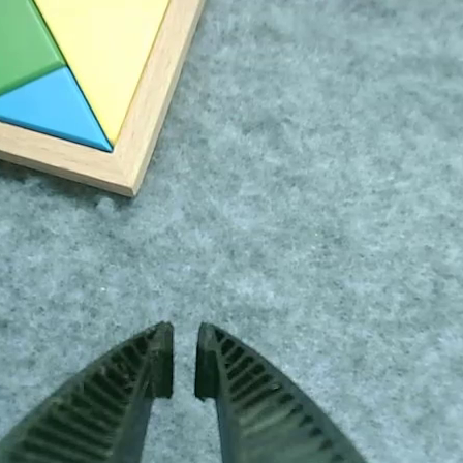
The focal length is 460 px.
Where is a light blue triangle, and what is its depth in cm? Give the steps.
Position in the image: (50, 105)
Edges: (41, 131), (59, 69)
Size in pixels = √((59 − 41)² + (131 − 69)²) = 65 px
Real size ≈ 2.2 cm
Depth = focal length × real size / size in pixels = 460 × 2.2 / 65 = 15.6 cm
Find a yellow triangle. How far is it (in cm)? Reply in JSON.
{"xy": [104, 36], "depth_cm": 15.7}
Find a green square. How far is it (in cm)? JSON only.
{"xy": [12, 51], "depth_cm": 15.3}
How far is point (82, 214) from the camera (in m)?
0.151
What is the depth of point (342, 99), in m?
0.164
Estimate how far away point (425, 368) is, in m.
0.143
